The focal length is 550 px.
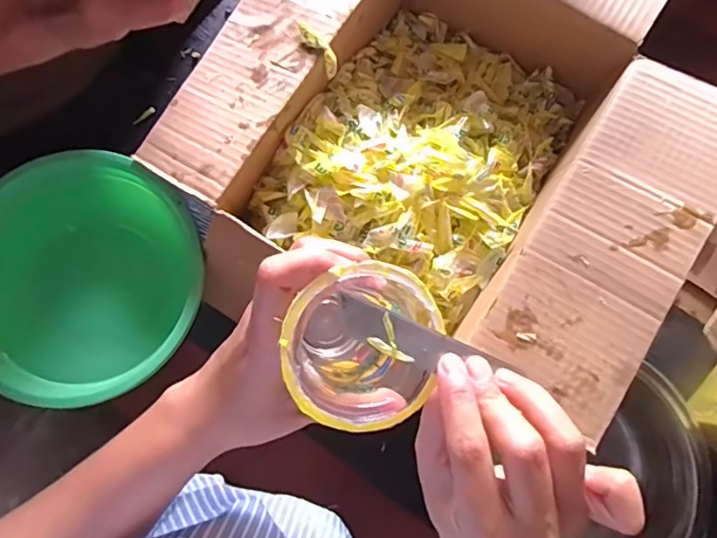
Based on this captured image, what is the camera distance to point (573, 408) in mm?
432

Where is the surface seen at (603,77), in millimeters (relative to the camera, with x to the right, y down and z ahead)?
(254, -201, 568)

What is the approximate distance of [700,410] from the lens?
0.55m

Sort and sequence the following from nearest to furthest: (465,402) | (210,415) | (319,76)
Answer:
(465,402) < (210,415) < (319,76)

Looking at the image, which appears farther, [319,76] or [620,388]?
[319,76]

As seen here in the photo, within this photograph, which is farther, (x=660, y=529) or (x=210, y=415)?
(x=660, y=529)

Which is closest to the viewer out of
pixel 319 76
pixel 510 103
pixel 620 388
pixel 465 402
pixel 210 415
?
pixel 465 402

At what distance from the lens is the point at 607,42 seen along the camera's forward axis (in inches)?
21.95

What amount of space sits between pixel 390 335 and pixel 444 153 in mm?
304

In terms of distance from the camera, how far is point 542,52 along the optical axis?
573 millimetres

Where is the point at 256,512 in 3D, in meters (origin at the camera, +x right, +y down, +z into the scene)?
(-0.062, 0.145, 0.338)

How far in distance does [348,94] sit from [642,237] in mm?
293

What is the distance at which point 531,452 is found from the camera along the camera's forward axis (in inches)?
8.50

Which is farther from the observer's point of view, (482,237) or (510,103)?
(510,103)

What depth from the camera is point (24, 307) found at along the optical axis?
0.50 m

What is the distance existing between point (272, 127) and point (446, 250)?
19.3 cm

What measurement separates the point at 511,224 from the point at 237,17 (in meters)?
0.33

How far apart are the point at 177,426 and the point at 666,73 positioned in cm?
48.6

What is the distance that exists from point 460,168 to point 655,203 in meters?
0.16

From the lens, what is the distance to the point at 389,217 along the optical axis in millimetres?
497

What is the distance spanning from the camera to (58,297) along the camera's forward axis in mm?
518

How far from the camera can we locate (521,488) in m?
0.22

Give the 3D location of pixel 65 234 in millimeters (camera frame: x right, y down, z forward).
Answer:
(-286, -34, 523)
